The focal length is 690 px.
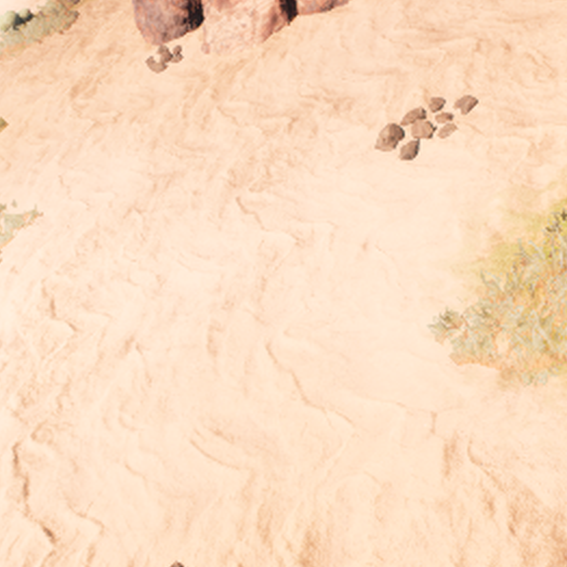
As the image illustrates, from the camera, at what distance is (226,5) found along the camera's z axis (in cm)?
654

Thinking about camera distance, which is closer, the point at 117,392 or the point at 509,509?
the point at 509,509

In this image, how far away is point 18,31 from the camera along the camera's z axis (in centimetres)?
912

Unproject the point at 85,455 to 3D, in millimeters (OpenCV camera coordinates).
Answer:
(-950, 842, 3376)

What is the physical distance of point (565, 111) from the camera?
3.90 m

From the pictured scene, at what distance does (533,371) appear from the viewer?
8.97 ft

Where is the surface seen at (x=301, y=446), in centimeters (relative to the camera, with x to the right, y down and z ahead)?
(8, 70, 290)

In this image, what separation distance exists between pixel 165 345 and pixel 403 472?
1.61 metres

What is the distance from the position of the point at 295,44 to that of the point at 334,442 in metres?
4.11

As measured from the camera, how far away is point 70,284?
4538mm

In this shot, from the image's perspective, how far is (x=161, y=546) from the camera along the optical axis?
2.81 m

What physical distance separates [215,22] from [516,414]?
5.06 m

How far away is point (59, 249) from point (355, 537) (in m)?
3.25

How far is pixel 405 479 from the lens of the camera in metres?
2.59

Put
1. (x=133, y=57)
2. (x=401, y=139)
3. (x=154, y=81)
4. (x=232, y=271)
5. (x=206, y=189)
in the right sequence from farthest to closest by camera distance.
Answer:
1. (x=133, y=57)
2. (x=154, y=81)
3. (x=206, y=189)
4. (x=401, y=139)
5. (x=232, y=271)

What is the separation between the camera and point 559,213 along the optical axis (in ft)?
10.2

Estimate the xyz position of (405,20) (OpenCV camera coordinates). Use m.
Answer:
(0.98, -2.05, 5.52)

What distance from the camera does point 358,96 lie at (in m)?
4.95

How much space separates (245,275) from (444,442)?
1.65 meters

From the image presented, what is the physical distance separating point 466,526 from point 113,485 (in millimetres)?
1610

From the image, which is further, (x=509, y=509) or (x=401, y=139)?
(x=401, y=139)

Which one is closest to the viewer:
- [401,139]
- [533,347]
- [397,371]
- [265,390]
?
[533,347]

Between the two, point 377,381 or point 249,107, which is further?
point 249,107
